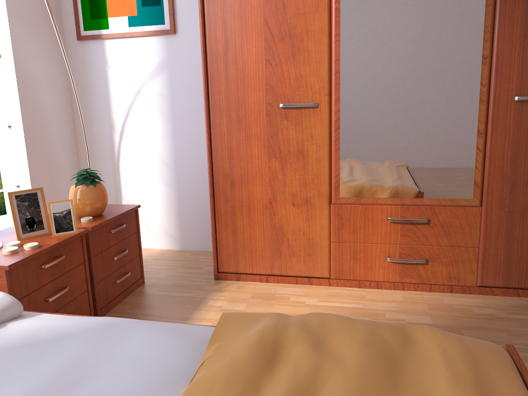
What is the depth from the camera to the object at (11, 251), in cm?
162.9
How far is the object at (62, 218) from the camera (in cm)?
182.9
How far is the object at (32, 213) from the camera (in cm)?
180.1
